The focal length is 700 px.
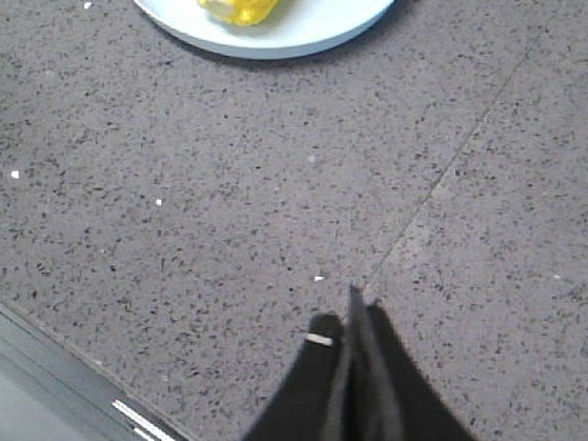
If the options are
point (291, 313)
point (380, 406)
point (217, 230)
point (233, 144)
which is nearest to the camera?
point (380, 406)

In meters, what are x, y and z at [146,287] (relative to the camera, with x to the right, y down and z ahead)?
(-0.067, 0.030, 0.331)

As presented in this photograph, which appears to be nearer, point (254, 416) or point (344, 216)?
point (254, 416)

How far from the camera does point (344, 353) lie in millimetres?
98

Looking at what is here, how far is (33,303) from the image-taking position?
1.075 feet

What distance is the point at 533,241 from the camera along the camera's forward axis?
34.1cm

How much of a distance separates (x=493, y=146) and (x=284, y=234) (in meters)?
0.123

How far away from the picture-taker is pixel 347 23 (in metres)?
0.404

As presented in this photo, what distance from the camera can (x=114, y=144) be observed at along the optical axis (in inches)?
14.61

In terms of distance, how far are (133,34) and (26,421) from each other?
0.881m

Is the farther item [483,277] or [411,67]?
[411,67]

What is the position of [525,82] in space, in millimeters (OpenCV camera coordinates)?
(133, -79, 392)

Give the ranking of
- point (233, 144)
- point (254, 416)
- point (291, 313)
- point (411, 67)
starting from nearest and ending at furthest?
point (254, 416) < point (291, 313) < point (233, 144) < point (411, 67)

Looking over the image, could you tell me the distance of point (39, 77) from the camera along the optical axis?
0.394 metres

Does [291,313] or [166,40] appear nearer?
[291,313]

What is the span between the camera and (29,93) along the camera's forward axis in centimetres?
38.8

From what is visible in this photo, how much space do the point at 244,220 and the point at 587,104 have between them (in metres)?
0.202

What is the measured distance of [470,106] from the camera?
0.383 metres

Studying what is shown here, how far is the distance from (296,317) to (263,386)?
0.034 m

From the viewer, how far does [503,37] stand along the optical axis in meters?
0.409

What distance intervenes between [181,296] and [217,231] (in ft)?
0.119

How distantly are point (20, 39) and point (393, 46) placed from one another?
0.213 metres

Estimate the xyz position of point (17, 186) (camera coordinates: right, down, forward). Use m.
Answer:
(-0.136, -0.017, 0.359)
